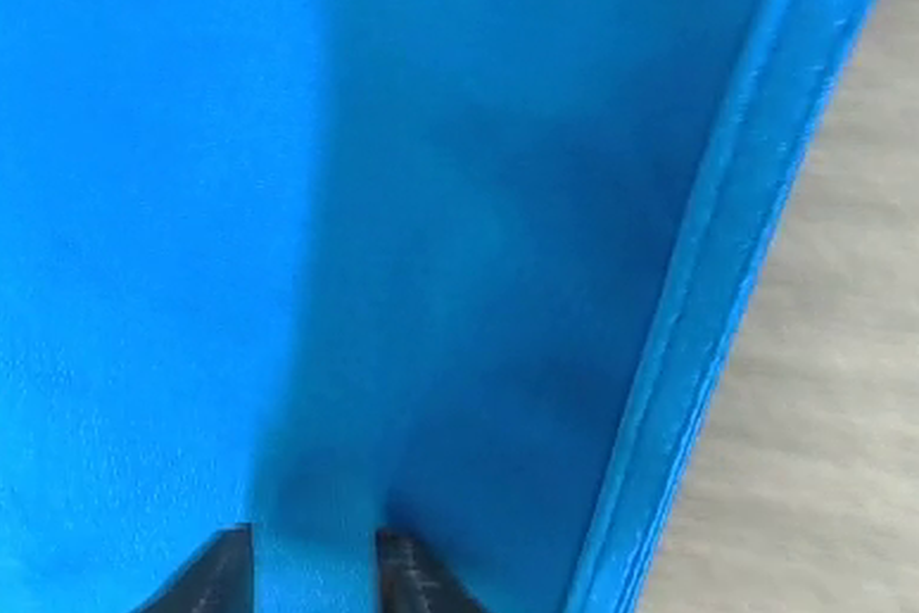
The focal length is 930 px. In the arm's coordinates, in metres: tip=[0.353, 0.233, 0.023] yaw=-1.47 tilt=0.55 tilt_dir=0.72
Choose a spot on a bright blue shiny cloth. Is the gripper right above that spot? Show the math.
Bright blue shiny cloth: at (41, 231)
Where the gripper would land: (326, 544)
Offset right in the image ≈ -0.045 m
Offset up in the image ≈ 0.049 m
Image right, in the arm's axes = (cos(yaw), sin(yaw)) = (cos(-1.47), sin(-1.47)) = (0.101, -0.995)
Image up, in the arm's axes = (-sin(yaw), cos(yaw)) = (0.995, 0.101)
Move = offset right · image right + offset up · image up = -0.045 · (0.101, -0.995) + 0.049 · (0.995, 0.101) = (0.044, 0.050) m
New position = tip + move = (0.353, 0.233) + (0.044, 0.050) = (0.397, 0.283) m
Distance to move = √(0.044² + 0.050²) = 0.067 m
Lined up (within 0.02 m)? 0.067 ≥ 0.02, so no
